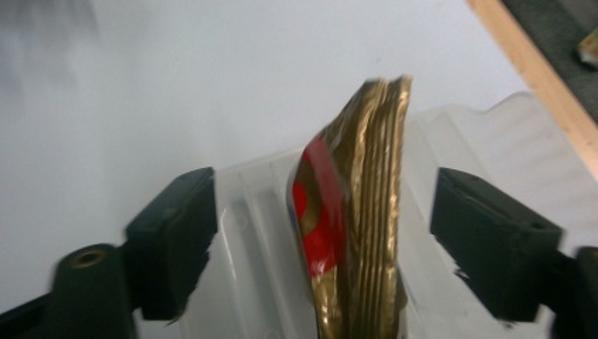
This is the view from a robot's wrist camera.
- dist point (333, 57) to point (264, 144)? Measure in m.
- It comes to 0.118 m.
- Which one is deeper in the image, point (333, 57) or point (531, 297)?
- The more distant is point (333, 57).
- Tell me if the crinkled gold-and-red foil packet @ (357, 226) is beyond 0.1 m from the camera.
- no
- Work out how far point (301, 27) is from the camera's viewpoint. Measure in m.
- It's 0.320 m away.
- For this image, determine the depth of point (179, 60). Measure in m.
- Estimated at 0.301 m.
